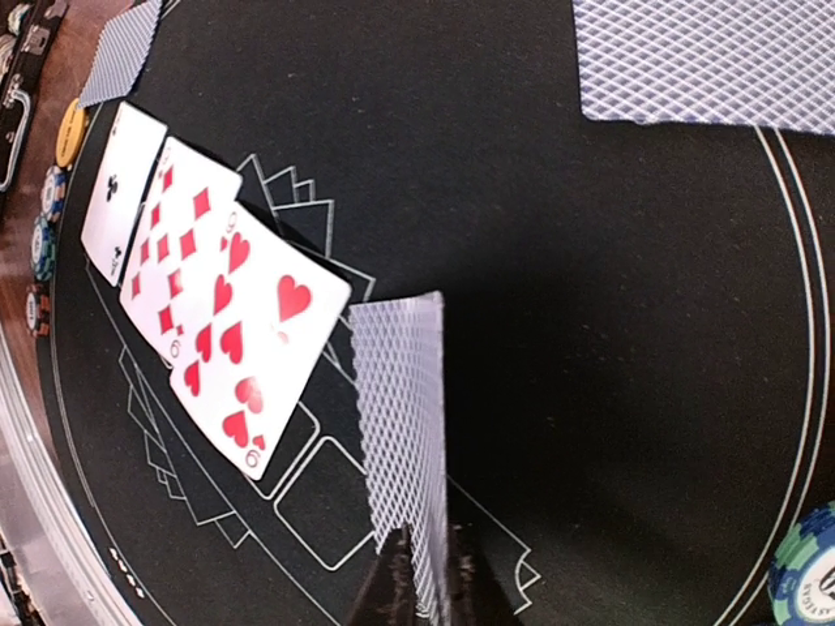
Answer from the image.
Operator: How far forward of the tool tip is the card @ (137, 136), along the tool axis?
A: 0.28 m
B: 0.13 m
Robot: B: 0.13 m
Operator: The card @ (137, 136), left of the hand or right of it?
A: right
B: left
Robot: B: left
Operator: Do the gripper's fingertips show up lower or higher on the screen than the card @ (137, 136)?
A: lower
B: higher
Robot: A: lower
